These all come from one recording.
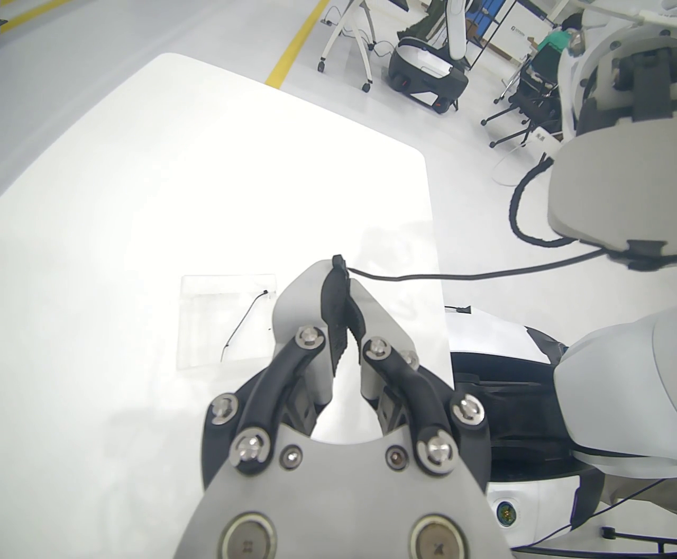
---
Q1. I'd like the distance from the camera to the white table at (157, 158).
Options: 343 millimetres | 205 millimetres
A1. 343 millimetres

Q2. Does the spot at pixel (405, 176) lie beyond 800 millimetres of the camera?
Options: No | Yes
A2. No

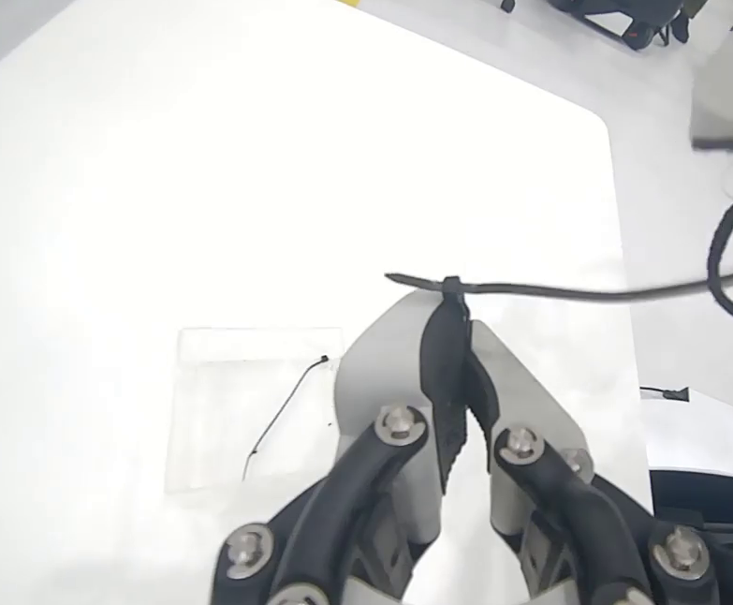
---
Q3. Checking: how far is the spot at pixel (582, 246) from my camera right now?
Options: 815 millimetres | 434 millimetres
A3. 434 millimetres

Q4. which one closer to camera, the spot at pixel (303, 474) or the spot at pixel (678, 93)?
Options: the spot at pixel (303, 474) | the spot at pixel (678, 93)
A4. the spot at pixel (303, 474)

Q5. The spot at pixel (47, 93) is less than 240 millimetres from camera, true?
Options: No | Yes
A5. No

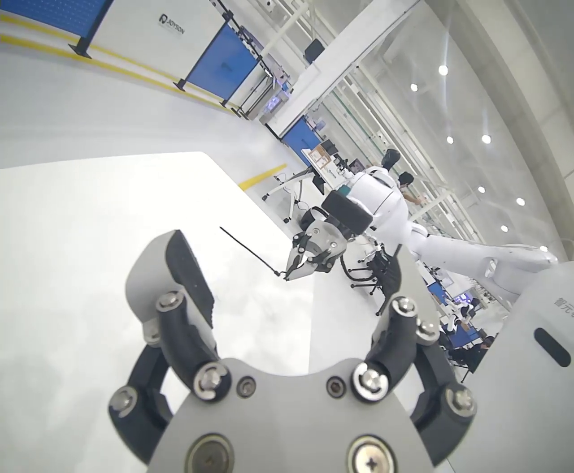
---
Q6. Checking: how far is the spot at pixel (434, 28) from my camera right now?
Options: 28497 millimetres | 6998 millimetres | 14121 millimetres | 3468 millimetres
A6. 3468 millimetres

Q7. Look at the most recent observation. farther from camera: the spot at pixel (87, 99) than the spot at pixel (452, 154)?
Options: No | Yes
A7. No

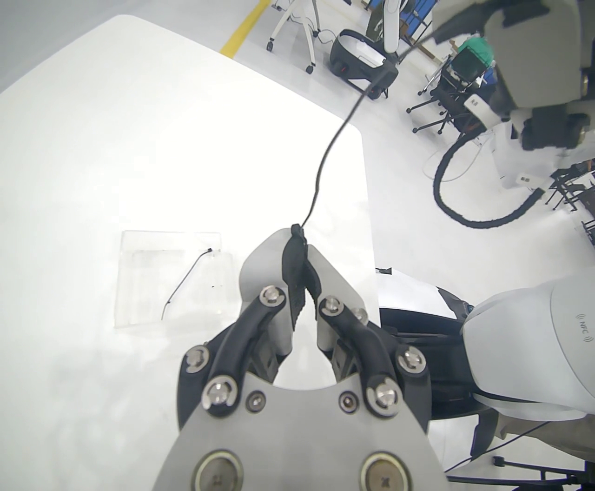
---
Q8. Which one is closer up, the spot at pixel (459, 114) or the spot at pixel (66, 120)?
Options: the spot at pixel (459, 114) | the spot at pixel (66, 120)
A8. the spot at pixel (66, 120)

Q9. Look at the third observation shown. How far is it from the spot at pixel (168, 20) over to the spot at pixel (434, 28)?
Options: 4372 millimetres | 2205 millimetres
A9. 4372 millimetres

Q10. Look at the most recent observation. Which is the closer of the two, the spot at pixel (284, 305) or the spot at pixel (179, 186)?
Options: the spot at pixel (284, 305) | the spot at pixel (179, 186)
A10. the spot at pixel (284, 305)

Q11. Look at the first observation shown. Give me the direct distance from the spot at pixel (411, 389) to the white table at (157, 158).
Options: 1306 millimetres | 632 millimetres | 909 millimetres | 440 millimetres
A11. 440 millimetres

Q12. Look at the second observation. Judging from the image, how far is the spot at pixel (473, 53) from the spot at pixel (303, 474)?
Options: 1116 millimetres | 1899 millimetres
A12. 1899 millimetres

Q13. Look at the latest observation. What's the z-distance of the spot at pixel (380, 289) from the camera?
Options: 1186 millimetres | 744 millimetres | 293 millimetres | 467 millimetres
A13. 744 millimetres

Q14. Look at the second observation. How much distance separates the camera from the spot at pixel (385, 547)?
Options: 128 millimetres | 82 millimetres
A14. 82 millimetres

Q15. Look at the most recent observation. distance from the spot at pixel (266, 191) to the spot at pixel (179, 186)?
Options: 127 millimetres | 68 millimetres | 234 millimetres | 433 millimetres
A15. 127 millimetres

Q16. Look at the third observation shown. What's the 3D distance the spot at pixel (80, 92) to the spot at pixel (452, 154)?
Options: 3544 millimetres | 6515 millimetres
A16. 6515 millimetres

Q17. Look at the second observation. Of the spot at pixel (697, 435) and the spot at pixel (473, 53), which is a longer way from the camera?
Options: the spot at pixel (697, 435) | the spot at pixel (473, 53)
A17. the spot at pixel (473, 53)

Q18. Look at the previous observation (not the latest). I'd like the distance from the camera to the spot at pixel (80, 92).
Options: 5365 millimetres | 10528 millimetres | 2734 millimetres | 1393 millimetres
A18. 1393 millimetres

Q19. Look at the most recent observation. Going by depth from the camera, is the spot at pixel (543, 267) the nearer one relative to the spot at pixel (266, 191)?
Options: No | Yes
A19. No

